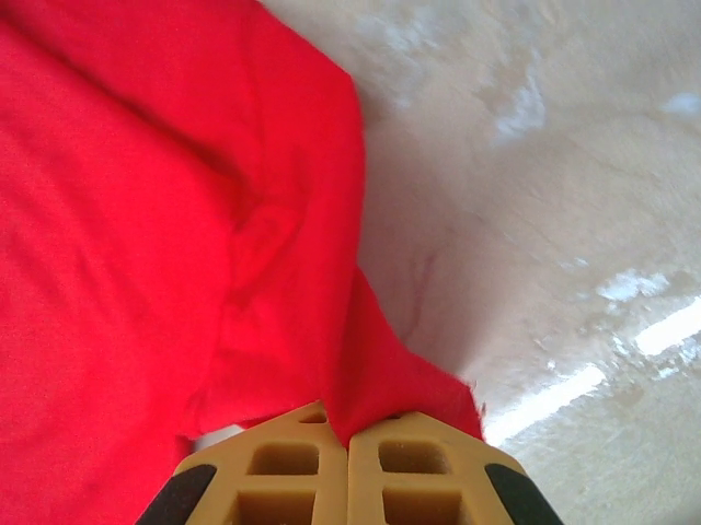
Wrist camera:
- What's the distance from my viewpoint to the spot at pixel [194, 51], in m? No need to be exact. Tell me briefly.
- The spot at pixel [194, 51] has a depth from the camera of 0.18 metres.
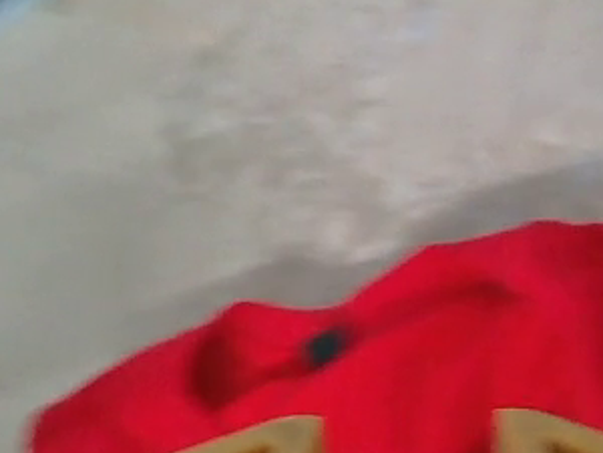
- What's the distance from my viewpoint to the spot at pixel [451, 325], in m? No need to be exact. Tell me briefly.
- The spot at pixel [451, 325] has a depth from the camera of 0.24 metres.
